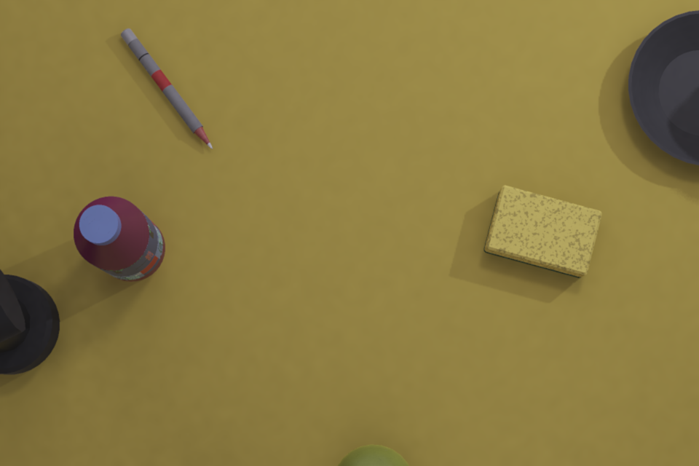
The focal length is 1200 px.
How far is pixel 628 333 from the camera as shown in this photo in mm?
1056

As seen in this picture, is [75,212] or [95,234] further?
[75,212]

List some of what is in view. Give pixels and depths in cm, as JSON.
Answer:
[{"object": "pen", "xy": [164, 85], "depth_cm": 107.8}, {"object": "bottle", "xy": [119, 239], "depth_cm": 94.4}]

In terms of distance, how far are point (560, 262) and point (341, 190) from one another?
0.204 metres

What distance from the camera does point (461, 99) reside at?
108.7 centimetres

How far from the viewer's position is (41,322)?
1.023 m

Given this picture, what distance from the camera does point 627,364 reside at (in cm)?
105.2

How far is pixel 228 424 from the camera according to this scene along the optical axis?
1045mm

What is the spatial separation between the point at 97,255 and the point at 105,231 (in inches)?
1.44

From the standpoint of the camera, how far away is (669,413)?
3.430ft

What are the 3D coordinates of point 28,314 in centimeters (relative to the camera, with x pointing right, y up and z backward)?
(-27.4, -6.9, -102.0)

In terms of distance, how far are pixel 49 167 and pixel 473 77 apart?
0.393 metres

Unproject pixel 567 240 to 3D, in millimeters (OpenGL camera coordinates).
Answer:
(190, -7, -1041)

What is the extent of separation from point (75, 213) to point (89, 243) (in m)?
0.136

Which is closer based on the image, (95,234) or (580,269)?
(95,234)

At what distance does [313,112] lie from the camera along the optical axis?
108.6 cm

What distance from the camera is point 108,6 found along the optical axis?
3.612ft
